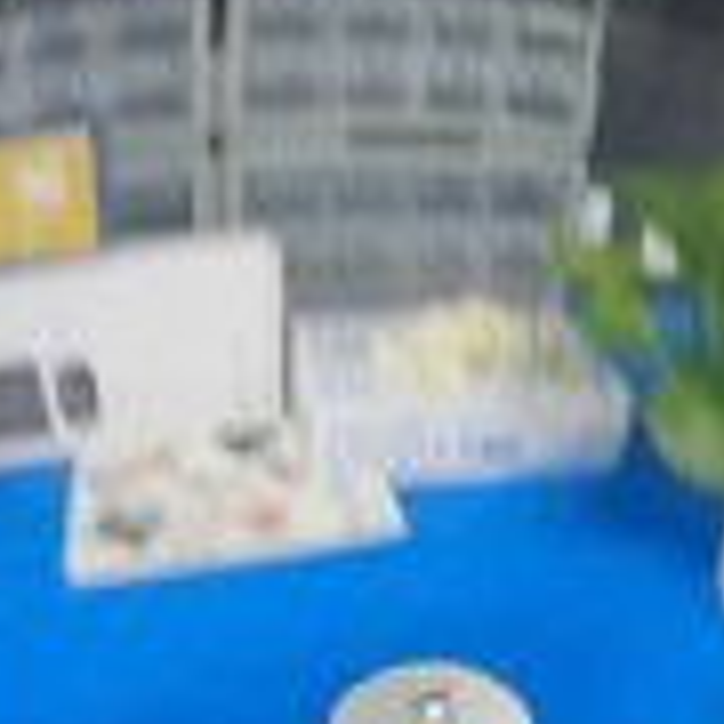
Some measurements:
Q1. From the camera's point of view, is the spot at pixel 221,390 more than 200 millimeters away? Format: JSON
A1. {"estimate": true}

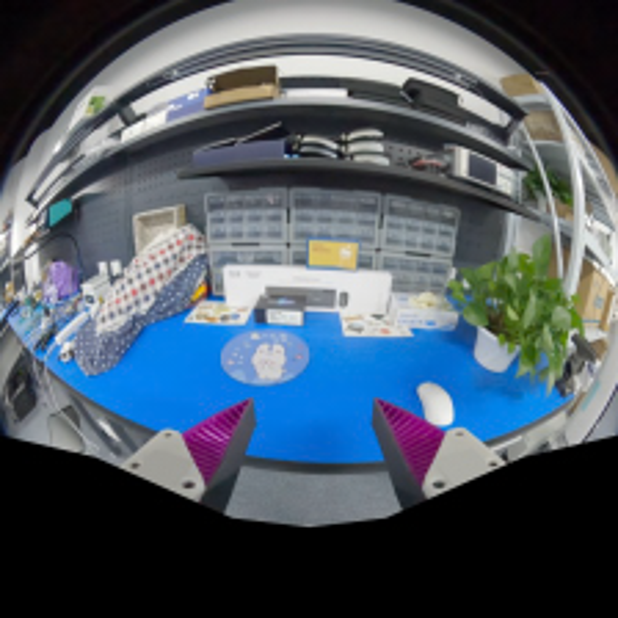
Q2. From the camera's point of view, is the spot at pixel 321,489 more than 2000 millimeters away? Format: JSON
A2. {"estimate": false}

